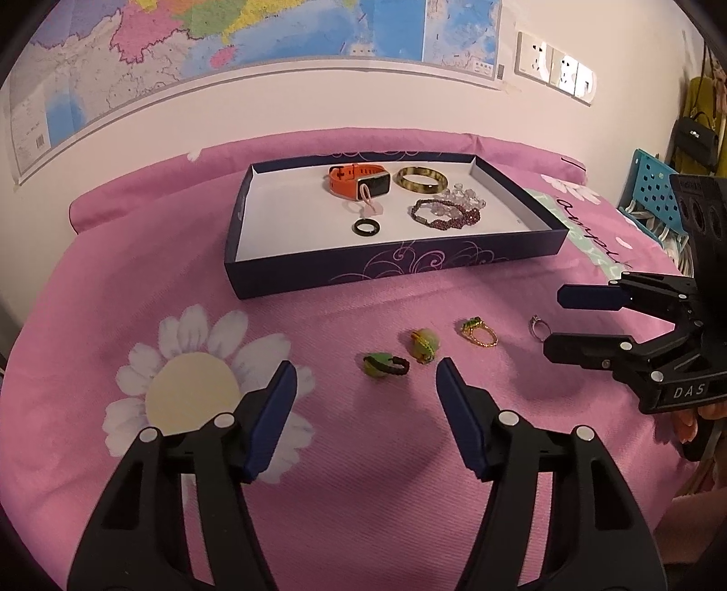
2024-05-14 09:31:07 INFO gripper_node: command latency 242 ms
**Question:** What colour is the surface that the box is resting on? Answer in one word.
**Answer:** Pink

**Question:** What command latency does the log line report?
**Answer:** 242 ms

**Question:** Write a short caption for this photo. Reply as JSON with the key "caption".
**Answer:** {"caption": "Grippers over a pink floral cloth with small rings and a shallow box of jewellery"}

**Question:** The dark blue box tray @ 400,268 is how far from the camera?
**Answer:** 19.7 centimeters, roughly.

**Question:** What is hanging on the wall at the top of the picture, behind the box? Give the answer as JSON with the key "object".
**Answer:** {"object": "map"}

